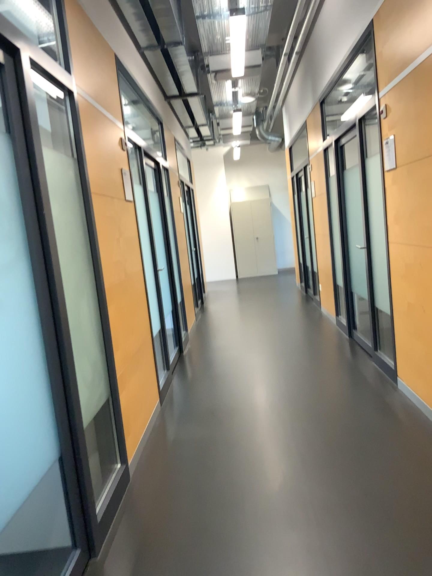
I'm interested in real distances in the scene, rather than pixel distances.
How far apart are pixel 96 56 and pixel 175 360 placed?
2731 mm

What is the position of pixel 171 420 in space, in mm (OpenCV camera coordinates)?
(-328, 961, 3441)

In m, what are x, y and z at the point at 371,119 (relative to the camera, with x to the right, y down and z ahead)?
(1.20, -1.30, 3.74)

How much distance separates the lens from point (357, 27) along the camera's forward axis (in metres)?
3.84

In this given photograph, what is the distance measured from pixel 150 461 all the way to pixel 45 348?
1.30 meters

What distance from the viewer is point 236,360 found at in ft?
15.5

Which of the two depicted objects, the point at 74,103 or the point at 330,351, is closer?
the point at 74,103

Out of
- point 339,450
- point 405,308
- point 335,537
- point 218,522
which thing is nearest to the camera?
point 335,537

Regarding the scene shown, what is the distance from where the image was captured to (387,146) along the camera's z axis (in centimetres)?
308

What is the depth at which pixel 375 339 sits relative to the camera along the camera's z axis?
178 inches

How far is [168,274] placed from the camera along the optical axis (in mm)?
4582

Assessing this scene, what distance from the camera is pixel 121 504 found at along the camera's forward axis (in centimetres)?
240

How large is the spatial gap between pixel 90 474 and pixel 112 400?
1.79 ft

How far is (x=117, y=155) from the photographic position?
3189 mm

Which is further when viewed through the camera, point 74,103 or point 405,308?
point 405,308

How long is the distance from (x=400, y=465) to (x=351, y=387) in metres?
1.24

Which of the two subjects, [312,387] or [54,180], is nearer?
[54,180]

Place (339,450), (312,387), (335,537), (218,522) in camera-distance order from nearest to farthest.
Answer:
(335,537)
(218,522)
(339,450)
(312,387)

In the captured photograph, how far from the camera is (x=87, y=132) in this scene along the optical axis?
2555 mm

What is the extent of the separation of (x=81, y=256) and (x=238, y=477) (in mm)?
1417

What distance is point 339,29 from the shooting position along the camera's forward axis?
164 inches

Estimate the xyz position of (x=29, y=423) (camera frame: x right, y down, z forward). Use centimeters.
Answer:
(-65, 47, 166)

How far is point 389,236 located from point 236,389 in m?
1.69
